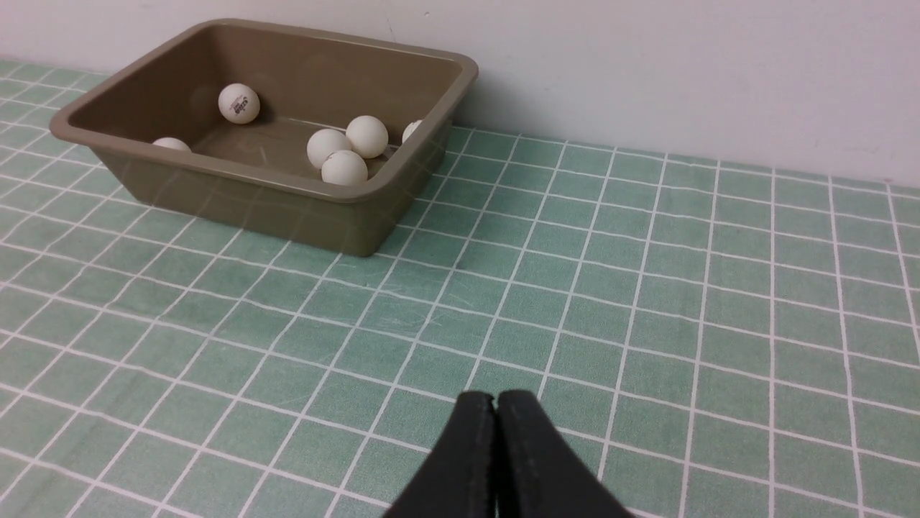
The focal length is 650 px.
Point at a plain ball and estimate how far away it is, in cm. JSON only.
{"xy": [343, 167], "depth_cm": 56.9}
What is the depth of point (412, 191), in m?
0.569
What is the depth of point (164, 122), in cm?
63.7
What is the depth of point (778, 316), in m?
0.476
